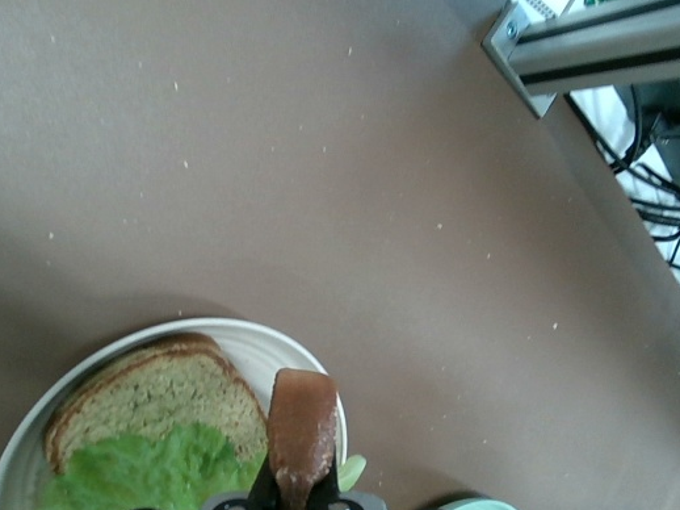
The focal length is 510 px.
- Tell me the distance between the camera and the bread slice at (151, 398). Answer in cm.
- Approximately 26.2 centimeters
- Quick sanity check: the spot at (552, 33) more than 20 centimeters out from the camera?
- Yes
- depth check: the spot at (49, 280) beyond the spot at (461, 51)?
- No
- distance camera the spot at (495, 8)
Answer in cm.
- Approximately 37.3 centimeters
